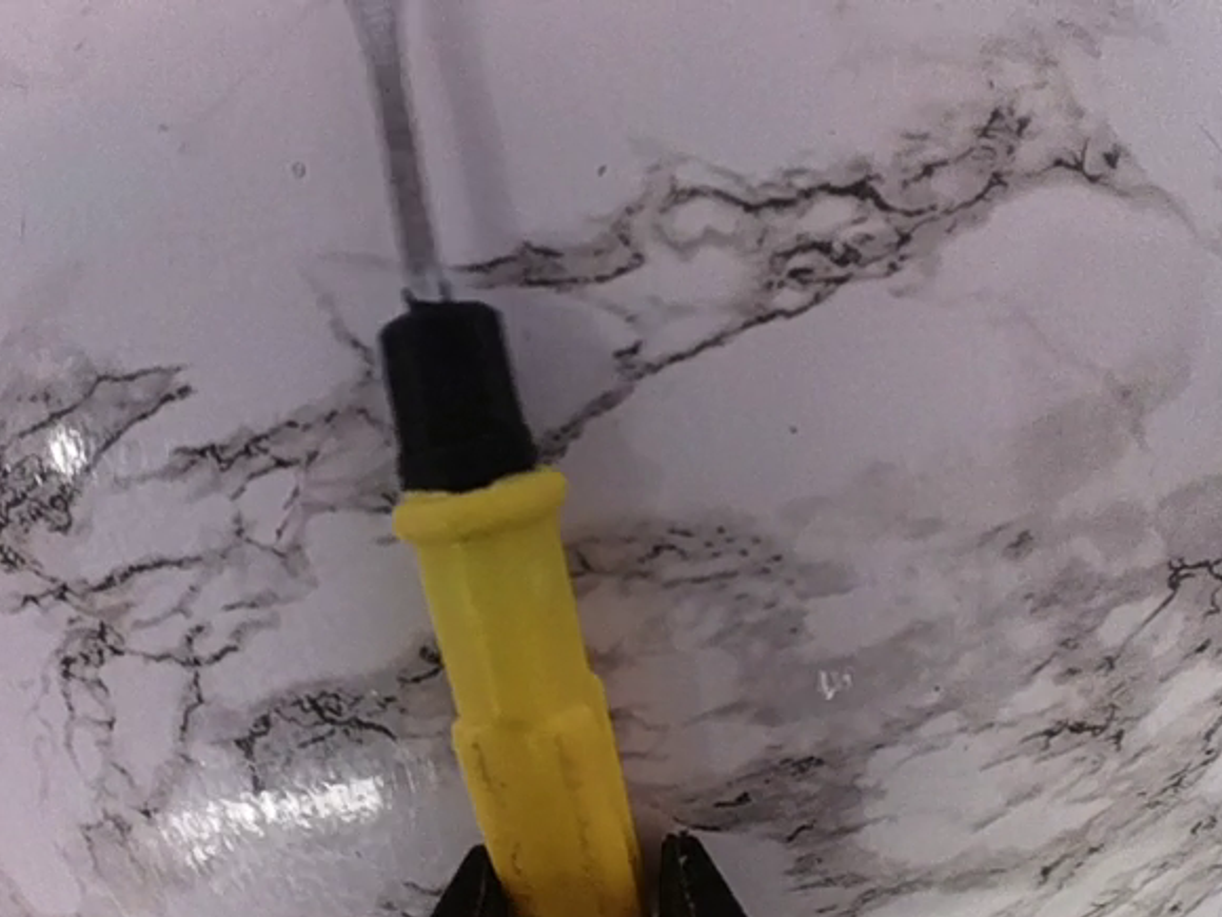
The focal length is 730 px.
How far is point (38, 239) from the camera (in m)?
0.082
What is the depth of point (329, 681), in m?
0.091
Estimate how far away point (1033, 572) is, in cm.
9.0
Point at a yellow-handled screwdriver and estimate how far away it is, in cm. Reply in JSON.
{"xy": [479, 515], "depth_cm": 7.3}
